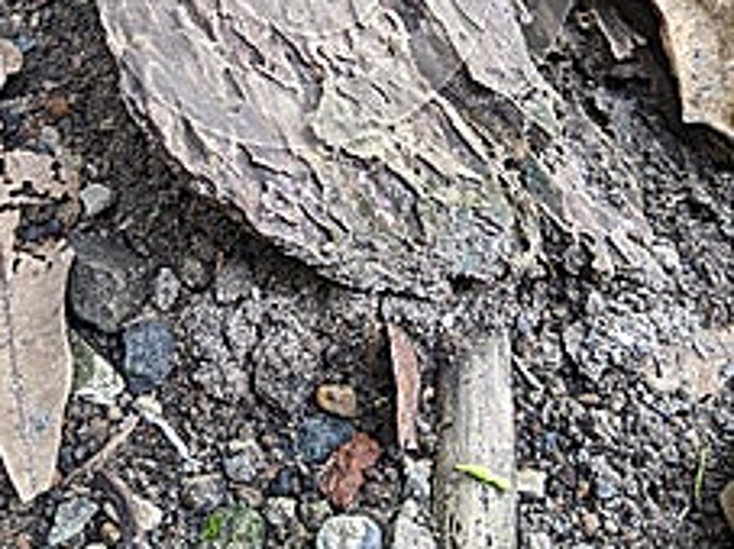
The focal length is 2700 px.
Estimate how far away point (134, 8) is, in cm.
86.0
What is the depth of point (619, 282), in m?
0.876
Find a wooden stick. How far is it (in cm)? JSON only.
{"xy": [489, 463], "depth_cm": 82.0}
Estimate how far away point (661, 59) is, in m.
0.953
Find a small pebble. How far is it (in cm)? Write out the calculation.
Location: (105, 282)
Endpoints: (95, 234), (114, 331)
Size in pixels = √((114 - 95)² + (331 - 234)²) = 99 px
Real size ≈ 3.1 cm
Depth = focal length × real size / size in pixels = 2700 × 3.1 / 99 = 84.5 cm
